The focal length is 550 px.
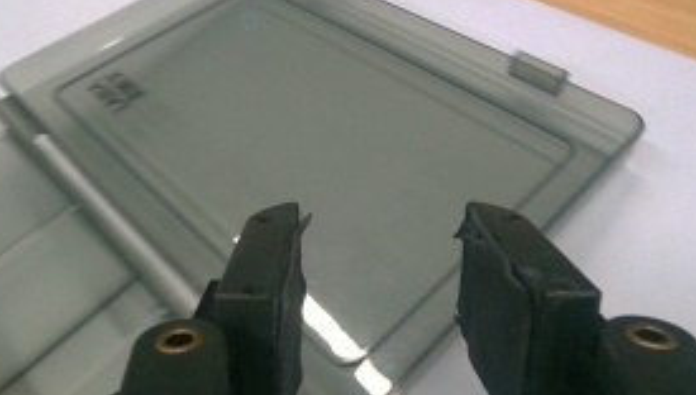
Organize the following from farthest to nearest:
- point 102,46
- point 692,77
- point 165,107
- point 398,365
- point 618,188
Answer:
point 102,46, point 165,107, point 692,77, point 618,188, point 398,365

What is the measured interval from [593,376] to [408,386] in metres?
0.093

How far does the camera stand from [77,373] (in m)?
0.169

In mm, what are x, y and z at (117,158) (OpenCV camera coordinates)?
(-94, -16, 223)

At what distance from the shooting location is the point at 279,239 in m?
0.089

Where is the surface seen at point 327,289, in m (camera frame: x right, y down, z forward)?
(-0.006, 0.029, 0.173)

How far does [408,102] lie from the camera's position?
0.703 feet

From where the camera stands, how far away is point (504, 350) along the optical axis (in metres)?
0.078

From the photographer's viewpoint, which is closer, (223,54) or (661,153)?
(661,153)

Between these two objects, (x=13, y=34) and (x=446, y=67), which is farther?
(x=13, y=34)

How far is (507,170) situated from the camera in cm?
18.7

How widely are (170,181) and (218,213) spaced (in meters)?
0.028

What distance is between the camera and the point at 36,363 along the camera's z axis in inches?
6.78

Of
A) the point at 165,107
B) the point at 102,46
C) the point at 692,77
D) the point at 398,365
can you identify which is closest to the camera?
the point at 398,365

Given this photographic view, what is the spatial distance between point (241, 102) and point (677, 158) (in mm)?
162

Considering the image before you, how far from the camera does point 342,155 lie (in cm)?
20.3

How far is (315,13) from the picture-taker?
260mm

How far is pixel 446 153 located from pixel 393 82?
44mm

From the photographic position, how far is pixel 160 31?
0.274m

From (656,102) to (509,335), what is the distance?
6.30 inches

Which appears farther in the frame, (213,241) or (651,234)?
(213,241)

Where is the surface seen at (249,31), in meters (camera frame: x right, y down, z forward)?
(-0.046, -0.078, 0.260)

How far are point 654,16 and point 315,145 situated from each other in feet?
0.559
